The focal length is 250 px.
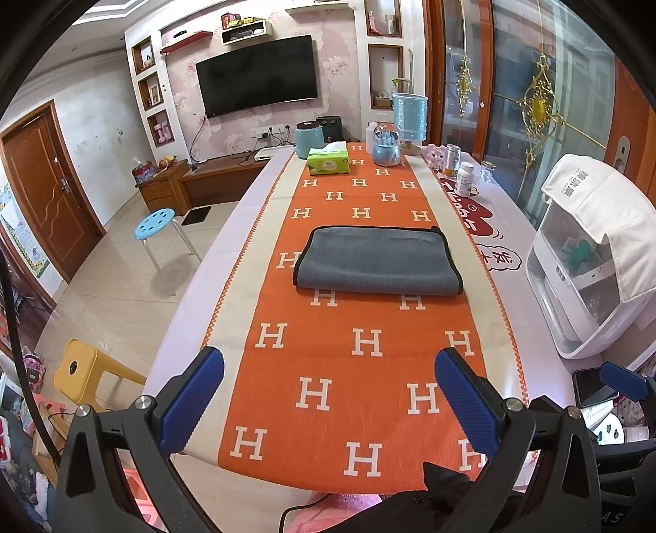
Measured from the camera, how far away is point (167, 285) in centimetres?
159.7

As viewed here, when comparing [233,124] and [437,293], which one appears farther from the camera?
[233,124]

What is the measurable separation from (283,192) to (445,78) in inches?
54.60

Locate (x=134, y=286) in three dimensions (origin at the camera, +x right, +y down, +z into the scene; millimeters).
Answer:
(-1566, 72, 1618)

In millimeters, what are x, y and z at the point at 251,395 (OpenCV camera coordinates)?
(-106, 167, 320)

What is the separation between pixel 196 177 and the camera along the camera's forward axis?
2.066 meters

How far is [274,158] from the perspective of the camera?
95.4 centimetres

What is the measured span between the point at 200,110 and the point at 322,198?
2.250m

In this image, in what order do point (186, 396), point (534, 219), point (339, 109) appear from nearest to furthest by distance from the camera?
1. point (186, 396)
2. point (534, 219)
3. point (339, 109)

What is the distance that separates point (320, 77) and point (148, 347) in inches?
97.02

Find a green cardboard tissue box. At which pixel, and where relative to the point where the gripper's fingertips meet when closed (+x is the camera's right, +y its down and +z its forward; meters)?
(328, 161), offset (0.007, -0.405, 0.612)

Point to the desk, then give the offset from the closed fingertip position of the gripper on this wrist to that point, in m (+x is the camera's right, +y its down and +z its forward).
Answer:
(246, 230), offset (-0.198, -0.153, 0.468)

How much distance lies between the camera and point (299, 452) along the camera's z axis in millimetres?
262

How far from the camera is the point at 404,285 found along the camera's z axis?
1.354 ft

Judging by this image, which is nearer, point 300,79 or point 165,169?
point 300,79

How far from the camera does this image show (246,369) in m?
0.349

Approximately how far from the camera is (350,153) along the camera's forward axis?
0.917 metres

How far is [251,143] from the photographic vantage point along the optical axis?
2179 millimetres

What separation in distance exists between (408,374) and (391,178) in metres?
0.618
